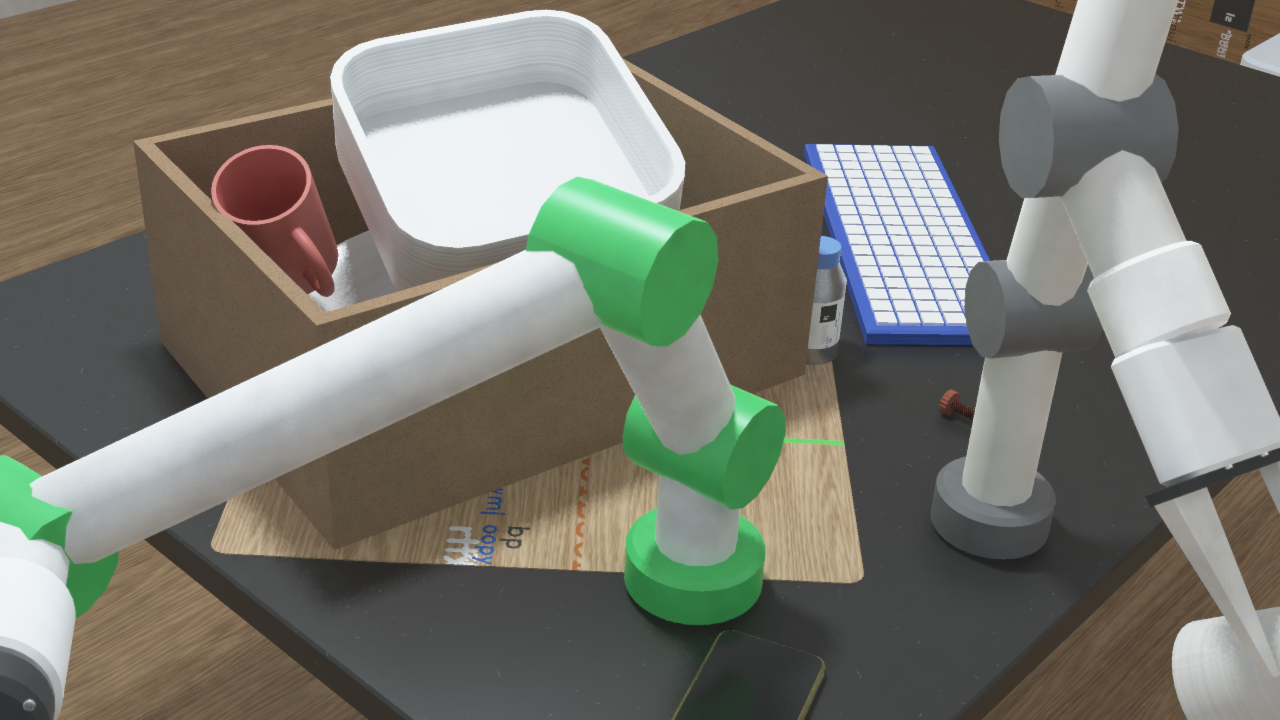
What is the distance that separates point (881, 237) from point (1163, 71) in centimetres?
60.7

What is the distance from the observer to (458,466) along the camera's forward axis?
105.4cm

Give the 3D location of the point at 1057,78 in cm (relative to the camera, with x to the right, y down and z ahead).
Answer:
(20.3, -13.7, 76.8)

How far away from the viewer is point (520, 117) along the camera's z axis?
1.209m

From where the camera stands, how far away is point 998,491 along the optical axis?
3.384ft

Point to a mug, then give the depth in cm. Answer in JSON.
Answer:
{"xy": [269, 195], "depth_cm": 111.5}

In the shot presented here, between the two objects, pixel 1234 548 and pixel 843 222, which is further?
pixel 1234 548

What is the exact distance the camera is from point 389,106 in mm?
1198

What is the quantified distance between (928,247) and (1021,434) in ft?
1.313

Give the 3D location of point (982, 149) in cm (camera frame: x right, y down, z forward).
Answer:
(34.7, -21.3, 160.1)

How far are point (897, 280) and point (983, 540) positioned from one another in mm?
346

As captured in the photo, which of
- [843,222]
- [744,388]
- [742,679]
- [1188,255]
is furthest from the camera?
[843,222]

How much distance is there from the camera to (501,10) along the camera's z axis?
3767 millimetres

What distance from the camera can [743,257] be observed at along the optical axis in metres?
1.123

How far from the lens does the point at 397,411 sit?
795mm

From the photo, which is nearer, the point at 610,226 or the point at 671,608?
the point at 610,226

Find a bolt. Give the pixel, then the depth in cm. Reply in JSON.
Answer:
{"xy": [954, 404], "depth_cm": 118.0}

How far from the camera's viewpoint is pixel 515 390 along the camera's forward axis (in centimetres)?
105.2

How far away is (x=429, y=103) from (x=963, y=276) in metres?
0.471
